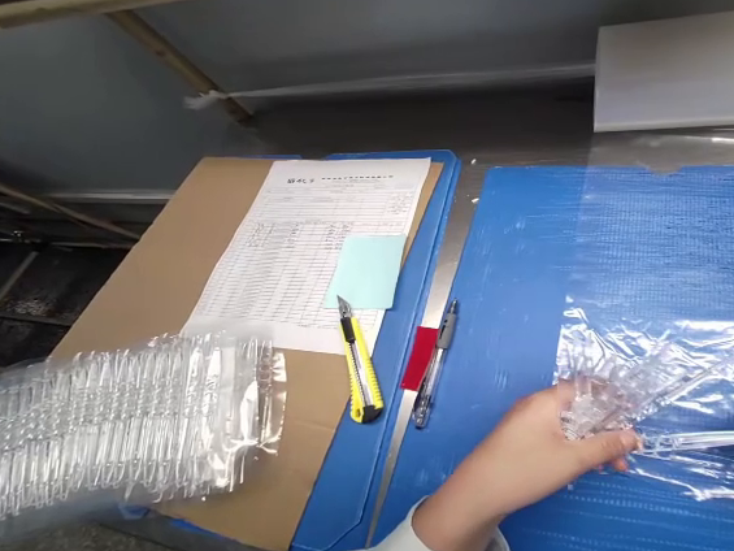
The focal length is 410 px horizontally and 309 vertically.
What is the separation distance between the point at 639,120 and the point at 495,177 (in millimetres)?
155

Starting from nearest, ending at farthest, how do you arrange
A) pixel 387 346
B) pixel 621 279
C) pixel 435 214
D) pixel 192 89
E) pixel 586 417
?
pixel 586 417 → pixel 621 279 → pixel 387 346 → pixel 435 214 → pixel 192 89

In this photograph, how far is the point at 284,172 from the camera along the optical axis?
55.1 cm

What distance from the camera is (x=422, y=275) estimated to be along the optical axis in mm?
401

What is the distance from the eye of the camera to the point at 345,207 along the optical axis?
48.1cm

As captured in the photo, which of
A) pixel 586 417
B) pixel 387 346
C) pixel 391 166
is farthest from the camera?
pixel 391 166

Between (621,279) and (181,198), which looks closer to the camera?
(621,279)

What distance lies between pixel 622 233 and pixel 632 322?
110 millimetres

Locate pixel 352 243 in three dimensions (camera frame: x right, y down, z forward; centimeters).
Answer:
(-1.4, -4.6, 45.2)

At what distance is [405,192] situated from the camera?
0.451 meters

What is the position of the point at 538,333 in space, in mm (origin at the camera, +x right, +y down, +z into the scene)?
(142, 65, 324)

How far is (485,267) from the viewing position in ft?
1.230

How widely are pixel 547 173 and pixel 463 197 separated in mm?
95

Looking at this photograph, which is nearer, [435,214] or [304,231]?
[435,214]

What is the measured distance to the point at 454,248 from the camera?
1.324 ft

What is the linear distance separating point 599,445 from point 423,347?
7.00 inches

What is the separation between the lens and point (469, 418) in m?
0.321

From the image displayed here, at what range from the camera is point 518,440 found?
22.5cm

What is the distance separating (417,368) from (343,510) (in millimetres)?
143

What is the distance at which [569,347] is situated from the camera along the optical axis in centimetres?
30.6

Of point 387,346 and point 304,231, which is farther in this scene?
point 304,231

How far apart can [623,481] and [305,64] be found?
27.44 inches

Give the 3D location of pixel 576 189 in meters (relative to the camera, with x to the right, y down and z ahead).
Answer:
(0.204, -0.114, 0.366)
